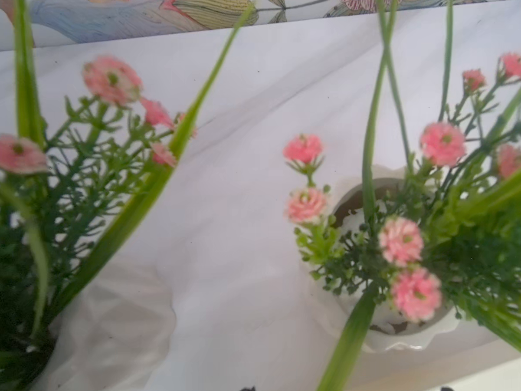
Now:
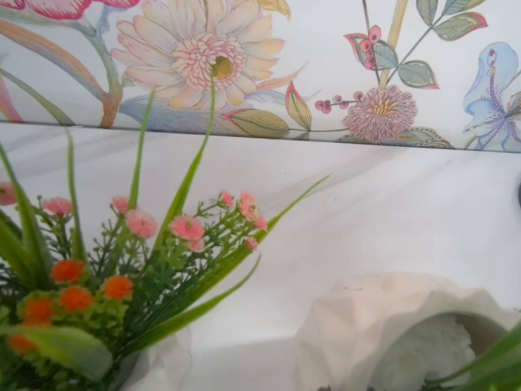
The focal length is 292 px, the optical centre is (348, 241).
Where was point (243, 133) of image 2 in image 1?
[198, 27]
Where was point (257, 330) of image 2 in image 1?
[249, 273]
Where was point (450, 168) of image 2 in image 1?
[482, 29]
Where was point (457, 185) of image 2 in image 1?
[493, 53]
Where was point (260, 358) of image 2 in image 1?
[258, 306]
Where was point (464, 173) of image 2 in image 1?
[504, 34]
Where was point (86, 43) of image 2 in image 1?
out of view
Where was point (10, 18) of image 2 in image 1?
out of view
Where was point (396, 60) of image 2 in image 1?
out of view
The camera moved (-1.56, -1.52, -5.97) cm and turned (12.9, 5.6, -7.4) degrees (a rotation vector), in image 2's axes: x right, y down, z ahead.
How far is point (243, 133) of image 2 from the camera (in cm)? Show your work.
Match in image 1: (198, 27)
Lens distortion: small, but non-square pixels can throw off triangulation
Estimated depth ≈ 33.3 cm
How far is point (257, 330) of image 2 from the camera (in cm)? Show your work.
Match in image 1: (249, 273)
Lens distortion: small, but non-square pixels can throw off triangulation
Estimated depth ≈ 24.5 cm
